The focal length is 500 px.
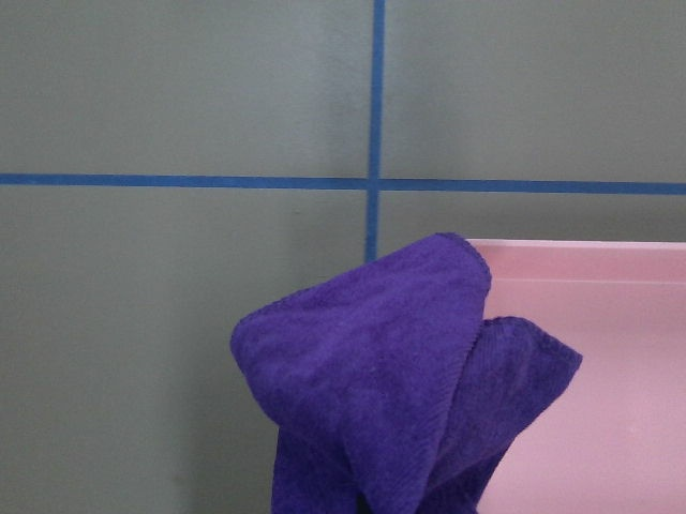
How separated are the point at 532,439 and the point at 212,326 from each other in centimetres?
26.2

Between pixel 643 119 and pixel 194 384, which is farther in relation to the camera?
pixel 643 119

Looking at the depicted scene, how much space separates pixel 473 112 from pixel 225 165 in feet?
0.704

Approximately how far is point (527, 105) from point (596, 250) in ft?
0.565

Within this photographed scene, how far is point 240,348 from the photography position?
0.729ft

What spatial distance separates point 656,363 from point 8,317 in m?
0.516

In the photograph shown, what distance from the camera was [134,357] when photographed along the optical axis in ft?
1.295

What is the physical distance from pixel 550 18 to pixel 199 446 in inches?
18.18

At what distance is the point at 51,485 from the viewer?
1.247 ft

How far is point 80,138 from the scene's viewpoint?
0.426 metres

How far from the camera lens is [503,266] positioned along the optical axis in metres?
0.356

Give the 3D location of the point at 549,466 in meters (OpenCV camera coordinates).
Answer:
(0.154, 0.159, 0.372)

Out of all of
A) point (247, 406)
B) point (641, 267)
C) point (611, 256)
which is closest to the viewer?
point (611, 256)

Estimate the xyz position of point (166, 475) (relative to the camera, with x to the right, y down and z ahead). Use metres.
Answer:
(-0.136, 0.169, 0.379)

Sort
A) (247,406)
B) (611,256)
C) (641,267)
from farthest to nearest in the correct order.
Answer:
(247,406) > (641,267) > (611,256)

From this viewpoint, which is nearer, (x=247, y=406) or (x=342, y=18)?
(x=247, y=406)

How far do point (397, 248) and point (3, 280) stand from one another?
0.325 m

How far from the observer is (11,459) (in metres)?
0.384

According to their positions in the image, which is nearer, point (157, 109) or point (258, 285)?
point (258, 285)

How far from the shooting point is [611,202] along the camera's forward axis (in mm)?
406

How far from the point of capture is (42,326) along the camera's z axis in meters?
0.400

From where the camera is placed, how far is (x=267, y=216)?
41.1 cm

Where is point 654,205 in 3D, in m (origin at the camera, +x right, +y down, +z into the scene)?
(0.254, -0.041, 0.405)
